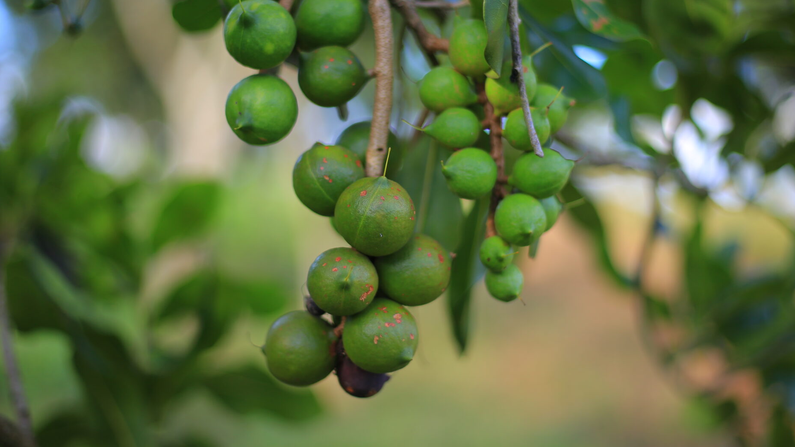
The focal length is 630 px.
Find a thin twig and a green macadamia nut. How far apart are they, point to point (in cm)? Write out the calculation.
Thin twig: at (4, 324), depth ≈ 37.3 cm
Green macadamia nut: at (375, 216), depth ≈ 21.1 cm
Difference in the image plane ≈ 23.6 cm
Depth difference = 37.3 − 21.1 = 16.2 cm
Total distance = √(difference in the image plane² + depth difference²) = √(23.6² + 16.2²) = 28.6 cm
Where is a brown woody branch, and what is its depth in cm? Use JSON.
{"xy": [416, 23], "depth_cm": 26.1}
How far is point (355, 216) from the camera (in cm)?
21.2
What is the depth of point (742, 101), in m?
0.459
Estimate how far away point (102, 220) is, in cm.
52.8
